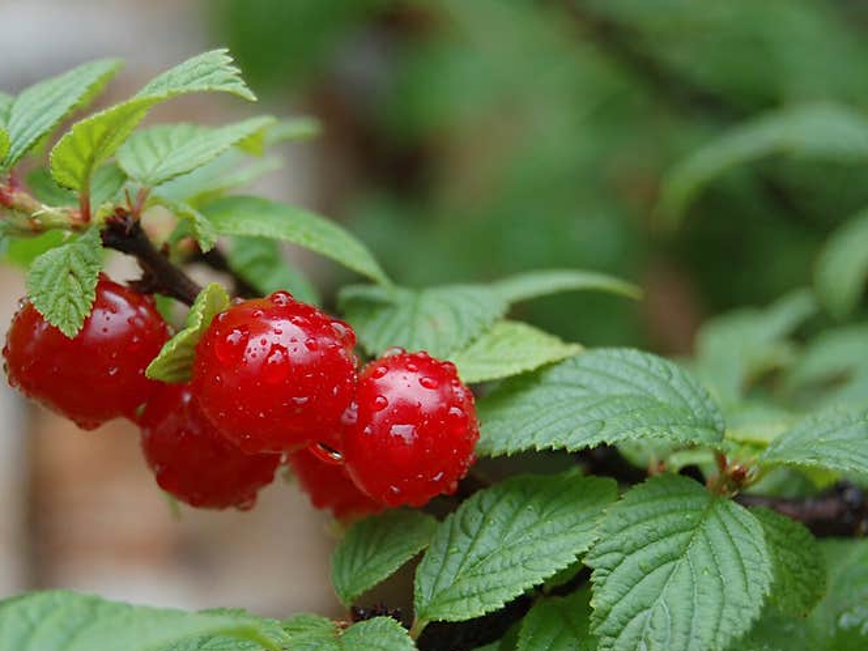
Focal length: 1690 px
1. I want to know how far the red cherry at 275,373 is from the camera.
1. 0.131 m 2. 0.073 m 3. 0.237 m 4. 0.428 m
1.
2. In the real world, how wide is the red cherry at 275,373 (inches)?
0.5 in
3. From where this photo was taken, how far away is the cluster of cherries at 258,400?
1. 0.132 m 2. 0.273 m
1.
